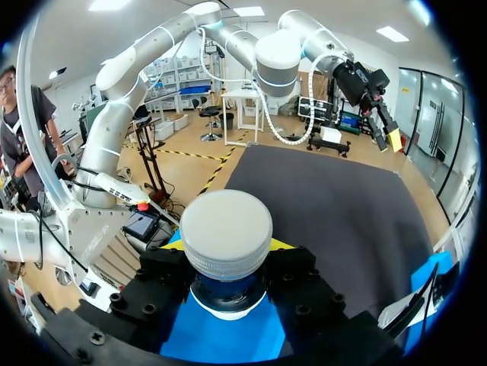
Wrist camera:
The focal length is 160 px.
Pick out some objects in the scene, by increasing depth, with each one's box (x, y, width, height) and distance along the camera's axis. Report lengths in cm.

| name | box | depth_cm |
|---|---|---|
| white table | [221, 89, 43, 57] | 189.7 |
| white plastic bin | [154, 121, 20, 20] | 251.0 |
| black trash can | [219, 113, 15, 17] | 260.1 |
| cardboard box | [298, 71, 30, 30] | 283.8 |
| white plastic bin | [173, 114, 15, 17] | 285.1 |
| white plastic bin | [244, 107, 12, 10] | 324.8 |
| white plastic bin | [187, 71, 11, 9] | 348.9 |
| white plastic bin | [179, 72, 9, 9] | 355.9 |
| blue storage bin | [180, 85, 31, 10] | 361.7 |
| white plastic bin | [268, 105, 11, 11] | 368.5 |
| white plastic bin | [181, 99, 12, 10] | 389.2 |

